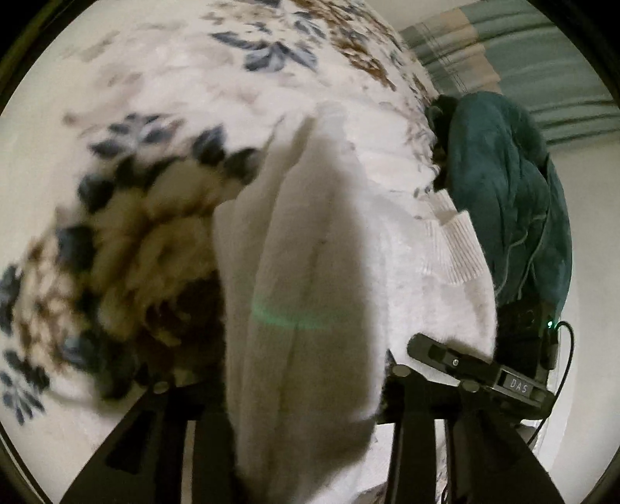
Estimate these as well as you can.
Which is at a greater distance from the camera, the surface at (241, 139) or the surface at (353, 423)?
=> The surface at (241, 139)
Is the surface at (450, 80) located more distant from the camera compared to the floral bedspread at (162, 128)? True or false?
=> True
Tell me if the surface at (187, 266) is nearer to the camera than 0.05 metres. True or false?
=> False
